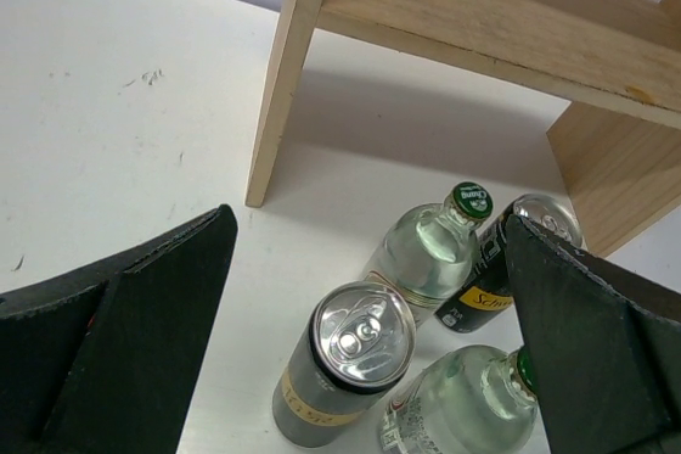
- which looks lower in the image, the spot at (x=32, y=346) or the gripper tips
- The spot at (x=32, y=346).
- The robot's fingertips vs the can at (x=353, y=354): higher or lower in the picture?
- Higher.
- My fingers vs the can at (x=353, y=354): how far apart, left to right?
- 1.1 cm to the left.
